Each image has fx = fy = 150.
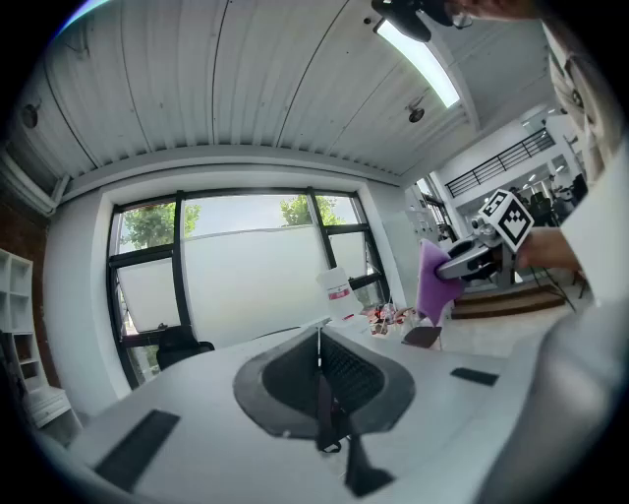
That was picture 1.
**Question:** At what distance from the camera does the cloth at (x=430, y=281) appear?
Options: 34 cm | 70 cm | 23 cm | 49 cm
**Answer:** 23 cm

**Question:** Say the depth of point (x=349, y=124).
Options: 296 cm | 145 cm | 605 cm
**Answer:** 145 cm

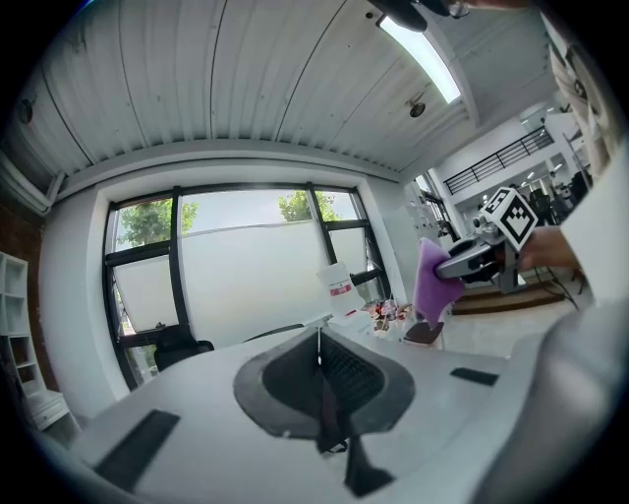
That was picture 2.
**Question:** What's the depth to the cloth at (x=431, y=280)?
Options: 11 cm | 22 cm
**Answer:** 22 cm

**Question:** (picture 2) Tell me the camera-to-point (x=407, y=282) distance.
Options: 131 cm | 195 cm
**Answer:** 195 cm

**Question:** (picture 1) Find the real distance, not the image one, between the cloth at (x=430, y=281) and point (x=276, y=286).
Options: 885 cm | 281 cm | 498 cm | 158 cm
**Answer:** 158 cm

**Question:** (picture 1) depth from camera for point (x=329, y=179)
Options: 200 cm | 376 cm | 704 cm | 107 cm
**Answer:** 200 cm

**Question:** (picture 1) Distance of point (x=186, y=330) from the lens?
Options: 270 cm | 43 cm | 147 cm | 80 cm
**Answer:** 80 cm

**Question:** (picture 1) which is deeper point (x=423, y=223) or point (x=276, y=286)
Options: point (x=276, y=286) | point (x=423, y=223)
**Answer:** point (x=423, y=223)

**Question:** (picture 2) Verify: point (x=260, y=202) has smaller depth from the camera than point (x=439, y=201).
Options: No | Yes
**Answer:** Yes

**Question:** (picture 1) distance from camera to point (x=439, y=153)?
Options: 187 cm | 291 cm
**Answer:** 187 cm

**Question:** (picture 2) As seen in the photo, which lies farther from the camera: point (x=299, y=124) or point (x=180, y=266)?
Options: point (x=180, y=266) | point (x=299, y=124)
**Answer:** point (x=299, y=124)

